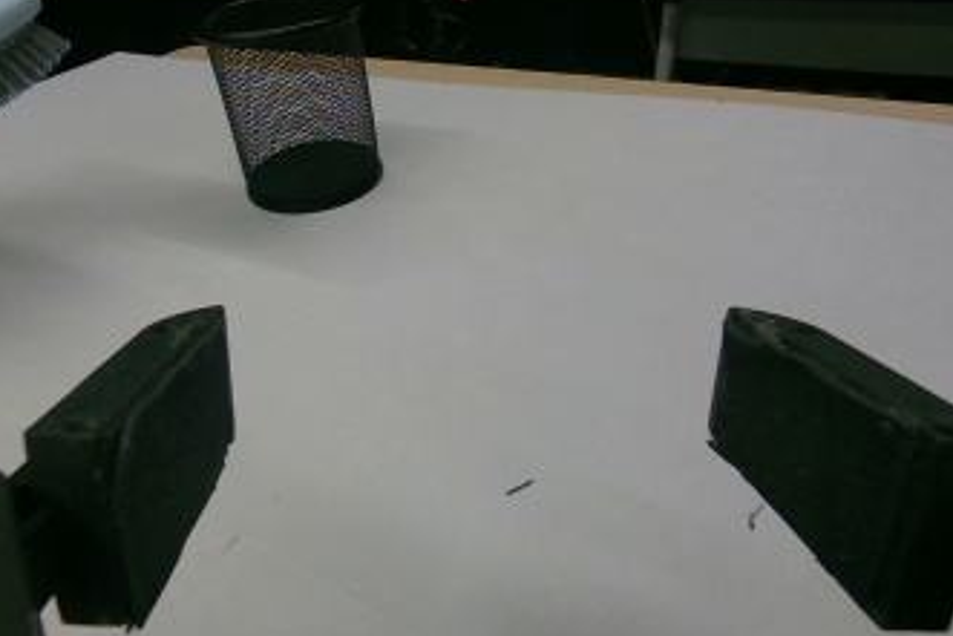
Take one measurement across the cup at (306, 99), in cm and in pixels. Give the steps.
Physical size ≈ 7.6 cm
Endpoints: (225, 111), (368, 91)
Apparent size = √((368 - 225)² + (111 - 91)²) = 144 px
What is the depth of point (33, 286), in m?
0.321
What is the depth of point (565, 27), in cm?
176.9
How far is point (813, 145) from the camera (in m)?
0.353
